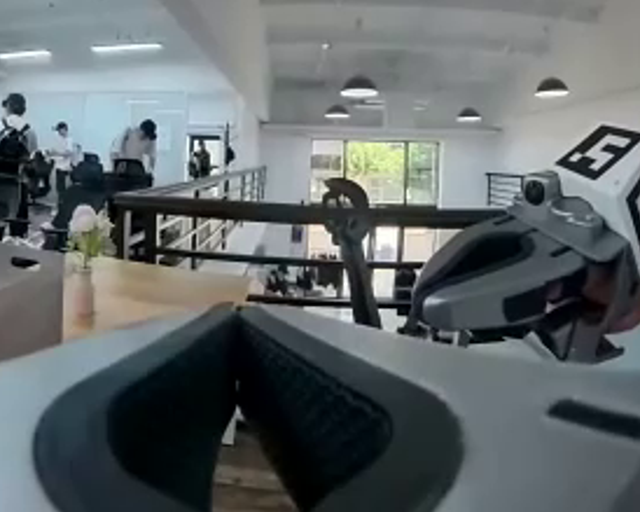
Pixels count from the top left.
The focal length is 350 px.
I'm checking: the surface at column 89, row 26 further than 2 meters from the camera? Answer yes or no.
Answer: Yes
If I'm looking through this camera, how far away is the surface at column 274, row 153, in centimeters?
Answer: 549.7 centimeters
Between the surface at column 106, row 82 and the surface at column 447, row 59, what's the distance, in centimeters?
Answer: 599.2 centimeters
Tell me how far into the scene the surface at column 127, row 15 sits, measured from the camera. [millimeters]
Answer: 4155 millimeters
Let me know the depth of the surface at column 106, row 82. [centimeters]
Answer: 437.4 centimeters
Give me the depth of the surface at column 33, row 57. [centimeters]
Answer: 388.8 centimeters
